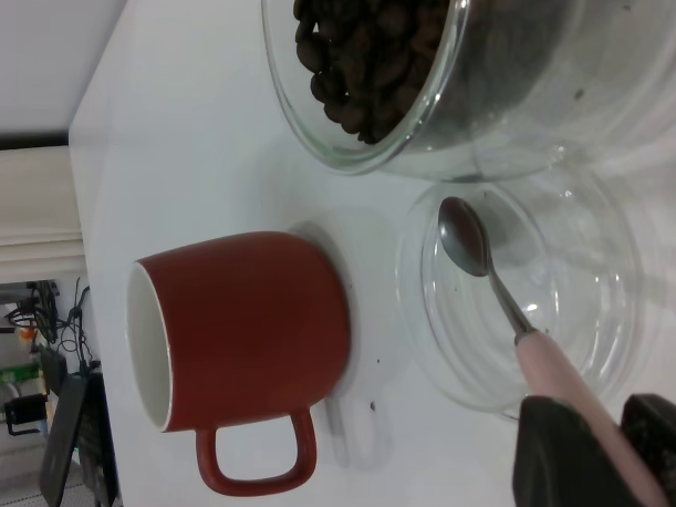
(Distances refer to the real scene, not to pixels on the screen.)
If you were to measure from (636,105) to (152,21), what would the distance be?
0.431m

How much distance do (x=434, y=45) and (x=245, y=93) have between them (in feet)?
0.848

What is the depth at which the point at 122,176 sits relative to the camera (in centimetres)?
66.5

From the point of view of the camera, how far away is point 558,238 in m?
0.205

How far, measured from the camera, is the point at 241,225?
1.372 ft

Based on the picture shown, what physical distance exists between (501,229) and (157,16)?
1.252 ft

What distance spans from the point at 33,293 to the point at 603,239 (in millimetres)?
1972

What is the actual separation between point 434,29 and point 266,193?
0.799 ft

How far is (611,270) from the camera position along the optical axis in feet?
0.626

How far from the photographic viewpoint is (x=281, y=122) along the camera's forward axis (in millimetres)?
353

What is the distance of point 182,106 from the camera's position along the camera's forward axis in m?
0.486

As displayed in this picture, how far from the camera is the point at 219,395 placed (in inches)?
11.17

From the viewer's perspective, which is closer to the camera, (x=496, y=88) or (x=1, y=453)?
(x=496, y=88)

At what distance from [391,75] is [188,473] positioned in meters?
0.513

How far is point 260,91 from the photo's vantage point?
37.2cm

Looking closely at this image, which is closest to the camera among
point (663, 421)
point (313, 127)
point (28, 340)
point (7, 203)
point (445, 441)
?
point (663, 421)

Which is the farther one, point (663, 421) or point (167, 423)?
point (167, 423)

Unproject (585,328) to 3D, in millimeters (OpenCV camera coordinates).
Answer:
(73, 22, 201)

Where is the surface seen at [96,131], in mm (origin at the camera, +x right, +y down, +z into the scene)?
(-262, -133, 735)

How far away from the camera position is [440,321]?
0.850ft

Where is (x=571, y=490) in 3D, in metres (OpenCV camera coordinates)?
(0.031, 0.032, 0.091)

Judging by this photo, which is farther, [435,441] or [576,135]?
[435,441]

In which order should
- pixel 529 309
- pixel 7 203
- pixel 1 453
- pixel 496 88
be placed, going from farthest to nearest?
1. pixel 1 453
2. pixel 7 203
3. pixel 529 309
4. pixel 496 88
